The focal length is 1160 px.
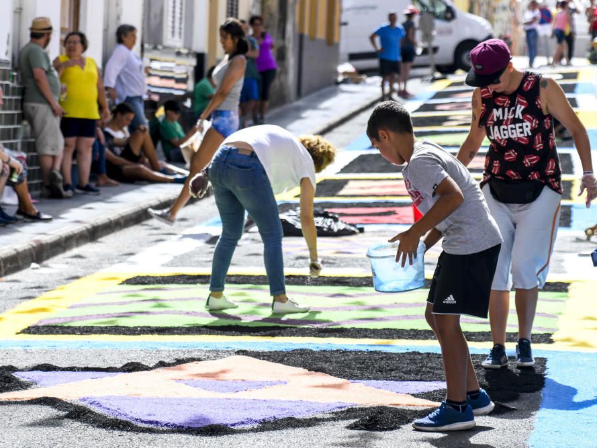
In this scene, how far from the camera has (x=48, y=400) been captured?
210 inches

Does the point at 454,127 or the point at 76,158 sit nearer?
the point at 76,158

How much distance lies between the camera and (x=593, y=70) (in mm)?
29324

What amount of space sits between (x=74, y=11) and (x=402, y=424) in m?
12.2

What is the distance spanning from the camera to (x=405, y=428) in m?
4.91

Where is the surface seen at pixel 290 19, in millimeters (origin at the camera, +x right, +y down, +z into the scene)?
(-184, -4658, 26488)

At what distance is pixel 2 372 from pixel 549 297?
13.1ft

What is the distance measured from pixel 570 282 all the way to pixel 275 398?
405cm

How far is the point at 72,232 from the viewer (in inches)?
429

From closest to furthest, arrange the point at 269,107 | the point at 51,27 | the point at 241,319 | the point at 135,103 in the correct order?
the point at 241,319
the point at 51,27
the point at 135,103
the point at 269,107

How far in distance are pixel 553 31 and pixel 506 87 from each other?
86.3 ft

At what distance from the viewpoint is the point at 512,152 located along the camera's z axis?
20.2 ft

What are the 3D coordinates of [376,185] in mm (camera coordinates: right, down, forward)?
(1051, -525, 15645)

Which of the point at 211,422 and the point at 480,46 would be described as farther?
the point at 480,46

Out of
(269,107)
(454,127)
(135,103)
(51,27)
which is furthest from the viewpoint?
(269,107)

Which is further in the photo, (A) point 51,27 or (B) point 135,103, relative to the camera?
(B) point 135,103

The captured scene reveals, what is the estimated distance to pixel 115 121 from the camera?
15.3 metres

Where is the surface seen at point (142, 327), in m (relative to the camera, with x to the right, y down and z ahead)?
(-0.96, 0.64, 7.18)

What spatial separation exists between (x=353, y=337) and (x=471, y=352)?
0.78 meters

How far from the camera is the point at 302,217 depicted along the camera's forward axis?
741cm

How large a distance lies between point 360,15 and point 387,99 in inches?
286

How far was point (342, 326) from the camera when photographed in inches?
284

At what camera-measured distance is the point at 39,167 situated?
14.1 m
